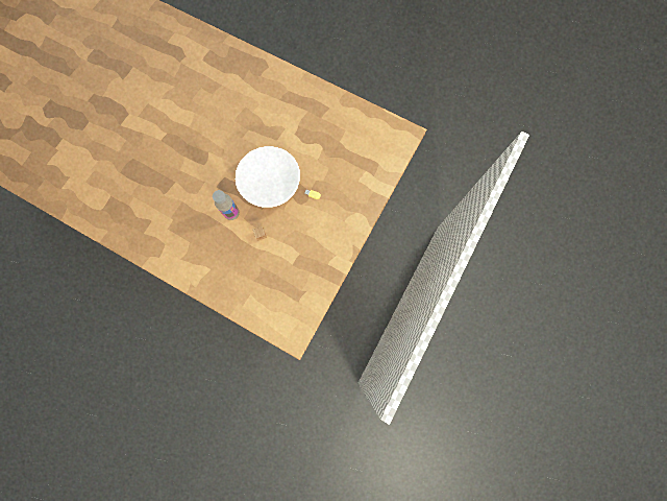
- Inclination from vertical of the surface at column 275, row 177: 88°
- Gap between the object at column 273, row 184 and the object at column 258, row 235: 4.9 centimetres
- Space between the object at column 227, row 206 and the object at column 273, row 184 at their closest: 2.6 centimetres
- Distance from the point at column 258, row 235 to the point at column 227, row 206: 10.9 centimetres
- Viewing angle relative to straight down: 14°
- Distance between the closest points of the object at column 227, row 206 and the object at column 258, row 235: 6.3 centimetres
